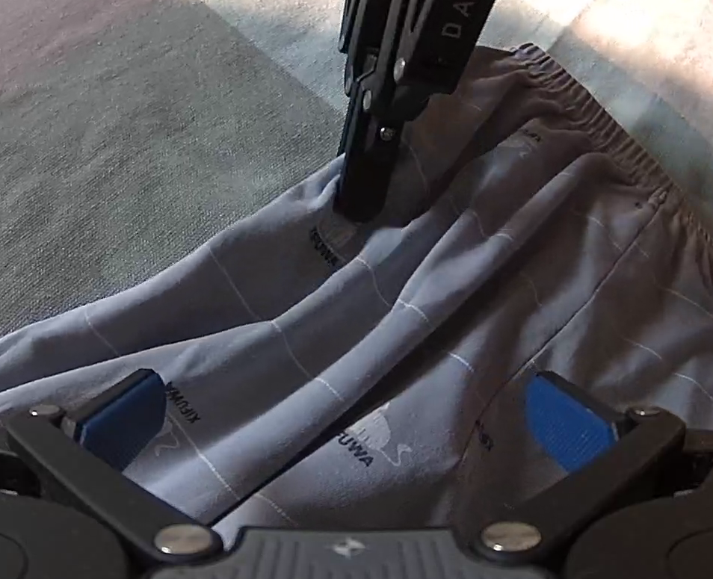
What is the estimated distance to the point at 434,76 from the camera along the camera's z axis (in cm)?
15.0

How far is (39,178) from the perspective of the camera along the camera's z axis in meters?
0.206

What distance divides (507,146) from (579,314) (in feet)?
0.263

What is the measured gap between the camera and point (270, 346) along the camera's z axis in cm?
18.2

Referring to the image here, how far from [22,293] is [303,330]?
0.366ft

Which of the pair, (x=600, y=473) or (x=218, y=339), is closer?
(x=600, y=473)

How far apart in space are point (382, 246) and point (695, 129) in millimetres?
240

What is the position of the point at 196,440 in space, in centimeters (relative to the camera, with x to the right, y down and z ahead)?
(-5.2, 5.0, 17.4)

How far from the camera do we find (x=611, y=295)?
8.58 inches

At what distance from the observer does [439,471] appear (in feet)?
0.596

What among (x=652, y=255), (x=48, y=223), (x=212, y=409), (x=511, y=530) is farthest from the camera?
(x=652, y=255)

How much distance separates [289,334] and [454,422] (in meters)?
0.063

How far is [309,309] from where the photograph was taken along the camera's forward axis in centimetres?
18.9

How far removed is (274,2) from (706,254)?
0.863 feet

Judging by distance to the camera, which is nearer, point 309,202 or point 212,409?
point 212,409

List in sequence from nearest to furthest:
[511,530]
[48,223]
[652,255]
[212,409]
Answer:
[511,530] → [212,409] → [48,223] → [652,255]

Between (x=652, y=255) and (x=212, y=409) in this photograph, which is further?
(x=652, y=255)

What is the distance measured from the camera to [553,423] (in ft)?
0.409

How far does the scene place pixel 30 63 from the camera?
228 mm

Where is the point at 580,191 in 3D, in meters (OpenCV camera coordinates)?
(0.102, -0.043, 0.237)

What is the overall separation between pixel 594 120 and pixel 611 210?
0.170 ft

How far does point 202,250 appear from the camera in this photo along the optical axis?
0.629 ft

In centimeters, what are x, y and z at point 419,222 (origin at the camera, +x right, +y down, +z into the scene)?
(2.4, -2.6, 21.2)
